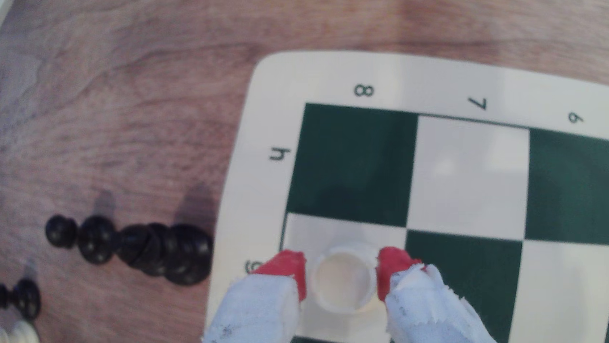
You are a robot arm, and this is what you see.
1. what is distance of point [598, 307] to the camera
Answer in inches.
4.3 inches
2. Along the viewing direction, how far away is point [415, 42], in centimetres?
14.6 centimetres
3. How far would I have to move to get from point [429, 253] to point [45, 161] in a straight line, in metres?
0.164 metres
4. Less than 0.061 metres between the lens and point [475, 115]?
no
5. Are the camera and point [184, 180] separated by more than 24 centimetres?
no
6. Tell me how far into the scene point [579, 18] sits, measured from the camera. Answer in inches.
5.3 inches
